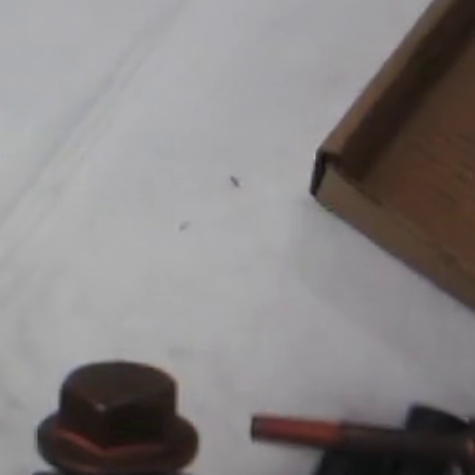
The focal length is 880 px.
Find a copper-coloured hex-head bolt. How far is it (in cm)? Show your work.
Pixel: (113, 425)
Endpoints: (47, 418), (181, 418)
Apparent span = 181 − 47 = 134 px
Physical span ≈ 1.8 cm
Distance = focal length × physical span / apparent span = 880 × 1.8 / 134 = 11.8 cm
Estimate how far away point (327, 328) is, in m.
0.304
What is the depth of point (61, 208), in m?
0.326
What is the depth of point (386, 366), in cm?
29.9
